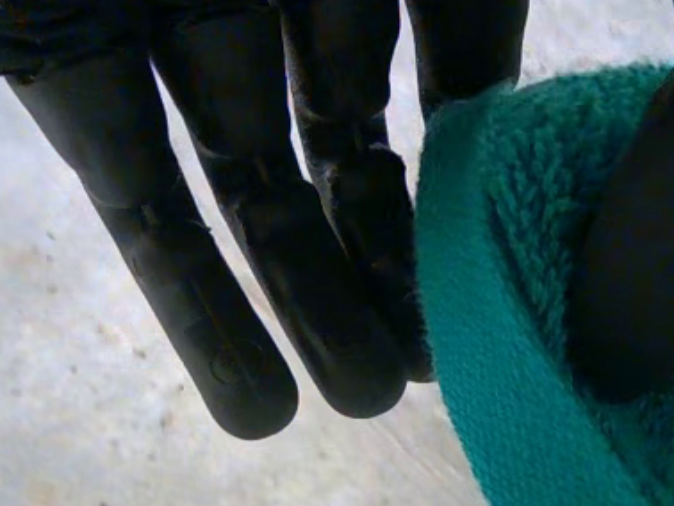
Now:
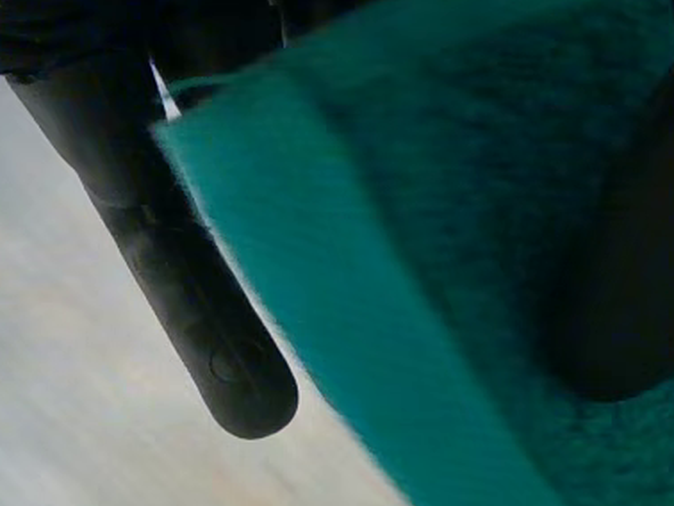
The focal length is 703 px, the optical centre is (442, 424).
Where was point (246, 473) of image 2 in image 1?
[69, 494]
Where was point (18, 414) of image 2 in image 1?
out of view
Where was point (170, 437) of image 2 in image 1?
out of view
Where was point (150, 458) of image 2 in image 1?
out of view
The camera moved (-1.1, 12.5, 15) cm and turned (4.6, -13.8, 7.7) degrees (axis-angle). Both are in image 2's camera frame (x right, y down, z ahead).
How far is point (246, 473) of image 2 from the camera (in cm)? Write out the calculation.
Same point in image 1: (69, 494)
Lens distortion: small
Without the rotation = (69, 494) rotated by (-4.6, 13.8, -7.7) degrees = (276, 578)
Disparity in y = 578 - 473 = 105 px
Pixels from centre = 578 - 424 = 154 px
Depth = (focal length * move down - pixels from centre * move ahead) / disparity = (703 * 12.5 - 154 * 15) / 105 = (8787.5 - 2310) / 105 = 6477.5 / 105 = 61.7 cm
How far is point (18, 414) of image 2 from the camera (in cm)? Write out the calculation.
Same point in image 1: out of view, so can't triangulate
Depth by eye ≈ 69.7 cm
